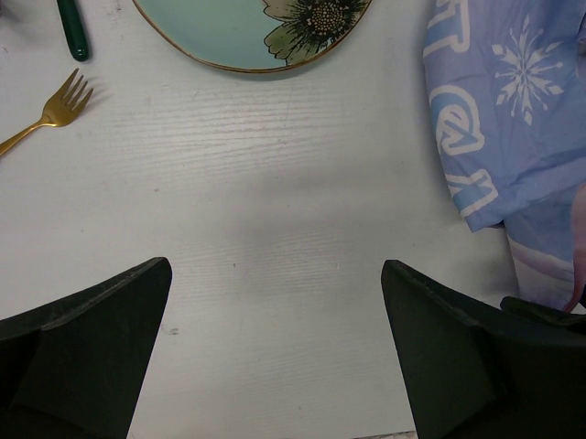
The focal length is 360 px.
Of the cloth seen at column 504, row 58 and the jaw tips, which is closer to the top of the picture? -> the cloth seen at column 504, row 58
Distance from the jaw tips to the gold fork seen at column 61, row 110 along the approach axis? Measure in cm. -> 17.0
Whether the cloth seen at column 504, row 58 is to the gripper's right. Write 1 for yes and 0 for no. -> 1
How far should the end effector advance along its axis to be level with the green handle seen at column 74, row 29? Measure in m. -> 0.204
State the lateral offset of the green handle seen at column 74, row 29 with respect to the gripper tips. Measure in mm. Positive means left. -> 159
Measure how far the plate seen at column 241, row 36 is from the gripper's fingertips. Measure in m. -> 0.213
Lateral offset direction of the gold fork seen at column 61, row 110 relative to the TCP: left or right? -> left
